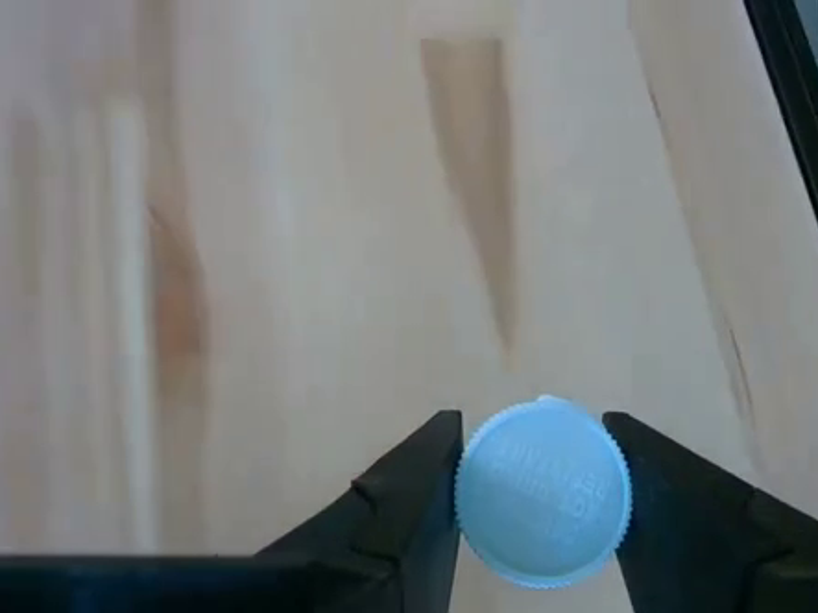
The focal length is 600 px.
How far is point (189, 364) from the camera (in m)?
0.18
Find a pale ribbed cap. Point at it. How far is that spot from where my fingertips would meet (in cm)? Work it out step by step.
Where the fingertips would meet: at (543, 442), depth ≈ 11.0 cm
Pale ribbed cap: at (540, 493), depth ≈ 8.5 cm
Ahead = object depth − fingertip depth = 8.5 − 11.0 = -2.5 cm
Right of the fingertips ≈ -0.3 cm
Down from the fingertips ≈ 0.3 cm
Distance = √(ahead² + right² + down²) = √((-2.5)² + (-0.3)² + 0.3²) = 2.5 cm
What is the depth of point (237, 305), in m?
0.18
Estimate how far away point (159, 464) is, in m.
0.17
